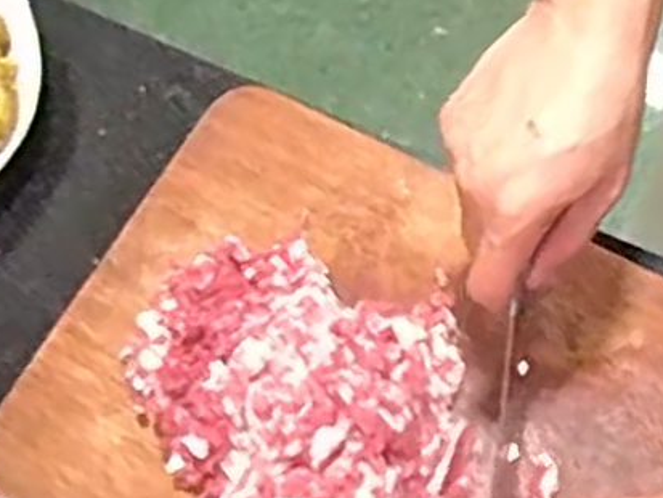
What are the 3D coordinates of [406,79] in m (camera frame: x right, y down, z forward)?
(0.108, -0.241, 1.516)

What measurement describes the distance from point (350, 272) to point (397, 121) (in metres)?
0.910

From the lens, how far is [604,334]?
54.7 cm

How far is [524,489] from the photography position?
0.522m

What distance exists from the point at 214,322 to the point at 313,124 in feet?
0.464

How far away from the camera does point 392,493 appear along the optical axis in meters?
0.501

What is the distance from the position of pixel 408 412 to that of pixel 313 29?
1.139 metres

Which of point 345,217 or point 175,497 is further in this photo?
point 345,217

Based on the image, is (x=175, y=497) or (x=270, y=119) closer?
(x=175, y=497)

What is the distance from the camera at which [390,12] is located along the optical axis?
1.573m

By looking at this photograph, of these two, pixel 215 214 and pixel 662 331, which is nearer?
pixel 662 331

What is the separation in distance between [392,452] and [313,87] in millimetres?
1075

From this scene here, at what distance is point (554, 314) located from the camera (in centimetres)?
55.3

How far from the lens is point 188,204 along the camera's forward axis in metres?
0.599

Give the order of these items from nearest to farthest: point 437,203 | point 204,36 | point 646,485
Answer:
point 646,485
point 437,203
point 204,36

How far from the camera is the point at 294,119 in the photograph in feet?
2.040

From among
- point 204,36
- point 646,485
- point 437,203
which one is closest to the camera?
point 646,485

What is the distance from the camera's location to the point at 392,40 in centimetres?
155.1

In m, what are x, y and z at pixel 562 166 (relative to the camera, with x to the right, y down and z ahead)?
(0.094, -0.034, 0.425)

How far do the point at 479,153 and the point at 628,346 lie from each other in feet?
0.556

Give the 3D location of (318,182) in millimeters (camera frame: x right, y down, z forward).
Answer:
(-7, -37, 603)

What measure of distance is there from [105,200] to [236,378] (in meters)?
0.174

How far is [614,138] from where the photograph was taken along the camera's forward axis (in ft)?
1.396
